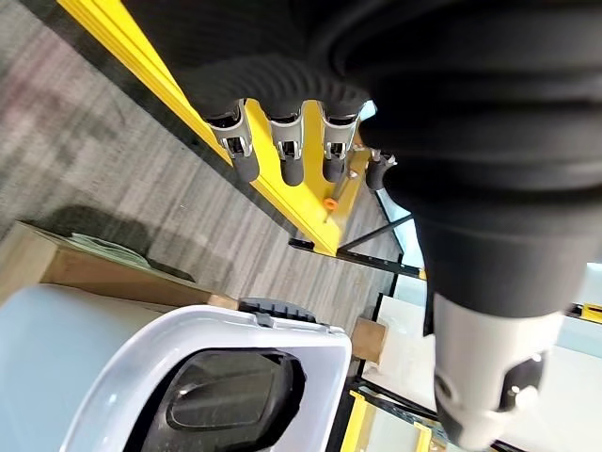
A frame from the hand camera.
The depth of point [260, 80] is 82 millimeters.
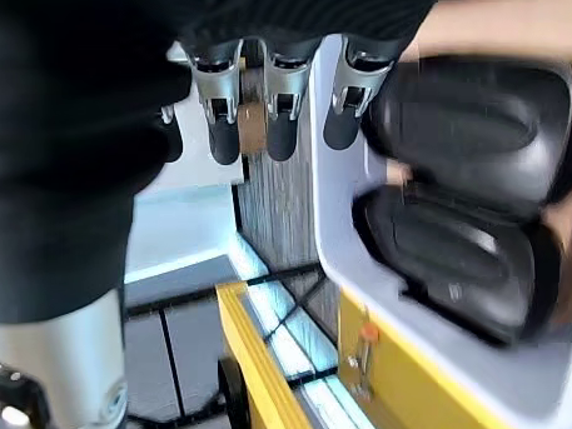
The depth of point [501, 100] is 347 millimeters.
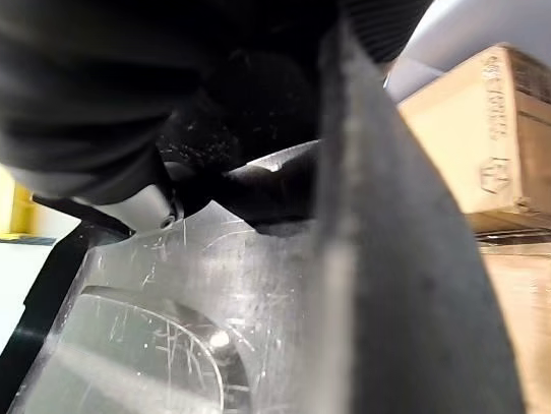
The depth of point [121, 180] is 80 millimeters.
